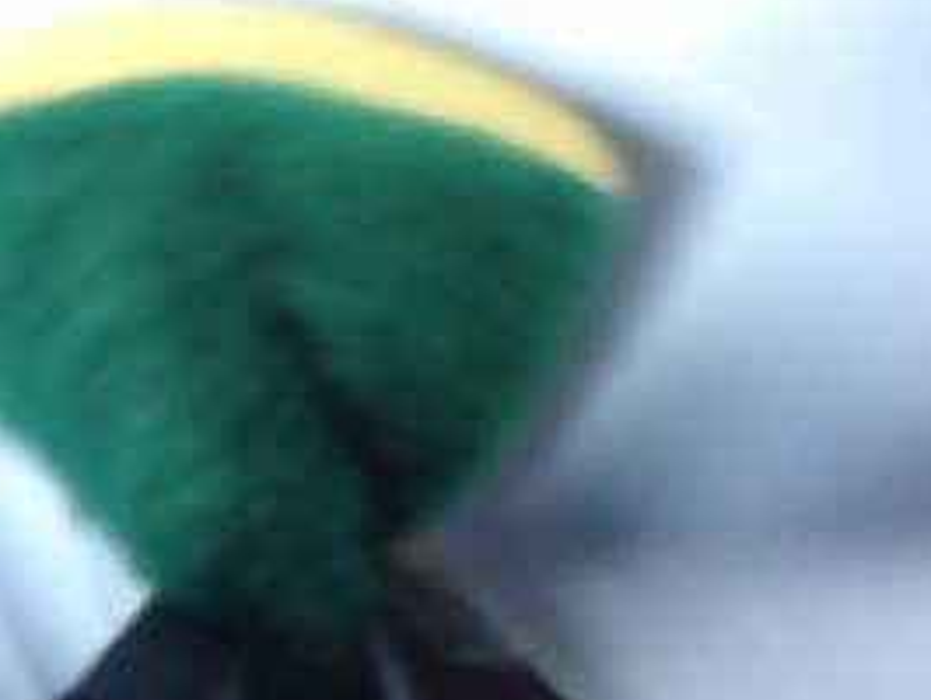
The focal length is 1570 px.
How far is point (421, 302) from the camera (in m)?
0.151
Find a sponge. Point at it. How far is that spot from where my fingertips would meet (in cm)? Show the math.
Where the fingertips would meet: at (303, 551), depth ≈ 13.4 cm
Sponge: at (264, 260), depth ≈ 14.7 cm
Ahead = object depth − fingertip depth = 14.7 − 13.4 = 1.3 cm
Right of the fingertips ≈ -0.4 cm
Down from the fingertips ≈ -2.5 cm
Straight-line distance = √(ahead² + right² + down²) = √(1.3² + (-0.4)² + (-2.5)²) = 2.8 cm
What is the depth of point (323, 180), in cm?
14.9
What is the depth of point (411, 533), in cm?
15.7
